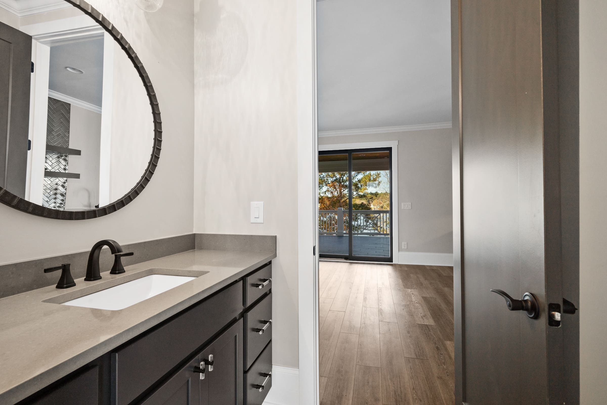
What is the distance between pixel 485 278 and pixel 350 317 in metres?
2.04

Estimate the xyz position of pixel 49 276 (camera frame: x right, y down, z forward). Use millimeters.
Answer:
(-890, 259, 961)

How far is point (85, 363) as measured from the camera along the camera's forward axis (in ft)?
1.78

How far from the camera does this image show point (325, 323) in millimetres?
2686

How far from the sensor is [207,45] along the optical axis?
1.71m

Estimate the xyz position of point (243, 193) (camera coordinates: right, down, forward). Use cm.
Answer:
(-36, -5, 163)

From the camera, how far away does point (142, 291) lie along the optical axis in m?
1.14

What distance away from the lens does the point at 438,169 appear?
514 cm

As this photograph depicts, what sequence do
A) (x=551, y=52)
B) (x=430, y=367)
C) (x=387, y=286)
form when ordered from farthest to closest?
(x=387, y=286), (x=430, y=367), (x=551, y=52)

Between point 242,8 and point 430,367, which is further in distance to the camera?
point 430,367

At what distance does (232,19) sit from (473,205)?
1.67 meters

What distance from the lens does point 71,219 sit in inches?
40.2

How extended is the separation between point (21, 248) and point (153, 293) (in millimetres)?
459

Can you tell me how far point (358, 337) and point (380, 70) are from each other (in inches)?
109

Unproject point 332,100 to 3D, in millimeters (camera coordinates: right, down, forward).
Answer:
(417, -1475, 3992)

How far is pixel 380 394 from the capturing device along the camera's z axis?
1680 mm

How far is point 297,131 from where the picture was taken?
154 centimetres

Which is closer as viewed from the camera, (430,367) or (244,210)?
(244,210)

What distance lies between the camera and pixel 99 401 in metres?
0.59

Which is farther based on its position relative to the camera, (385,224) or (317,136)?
(385,224)

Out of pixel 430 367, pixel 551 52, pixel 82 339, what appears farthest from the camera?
pixel 430 367

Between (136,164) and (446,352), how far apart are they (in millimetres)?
2471

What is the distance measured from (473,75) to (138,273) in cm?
160
